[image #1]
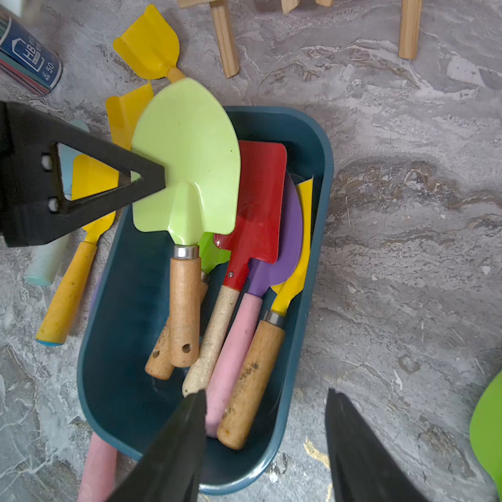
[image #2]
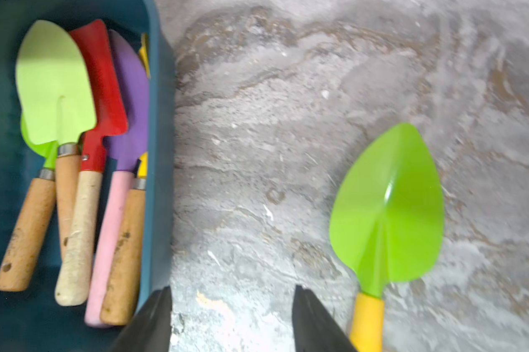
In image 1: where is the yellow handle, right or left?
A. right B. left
B.
